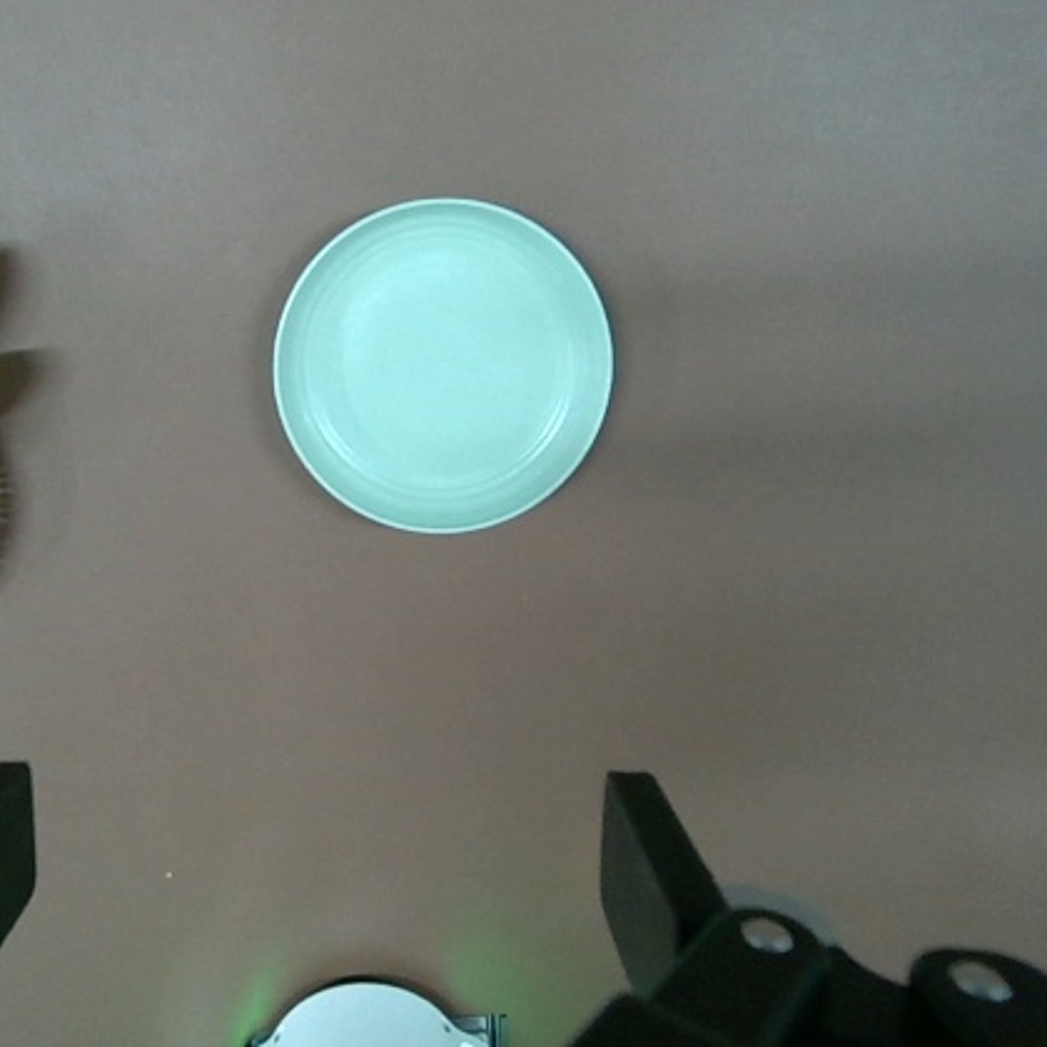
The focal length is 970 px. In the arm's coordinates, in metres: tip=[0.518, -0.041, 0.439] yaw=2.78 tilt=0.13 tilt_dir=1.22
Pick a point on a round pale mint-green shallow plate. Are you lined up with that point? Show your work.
Round pale mint-green shallow plate: pixel (442, 342)
Spot straight below the gripper: (363, 404)
Offset right in the picture ≈ 0.048 m
Offset up in the picture ≈ 0.037 m
Picture right, in the arm's axes = (cos(yaw), sin(yaw)) = (cos(2.78), sin(2.78)) = (-0.935, 0.354)
Picture up, in the arm's axes = (-sin(yaw), cos(yaw)) = (-0.354, -0.935)
Move = offset right × picture right + offset up × picture up = 0.048 × (-0.935, 0.354) + 0.037 × (-0.354, -0.935) = (-0.058, -0.018) m
Target = tip + move = (0.518, -0.041) + (-0.058, -0.018) = (0.460, -0.059) m
Distance to move = √((-0.058)² + (-0.018)²) = 0.061 m
Lined up (within 0.02 m)? 0.061 ≥ 0.02, so no
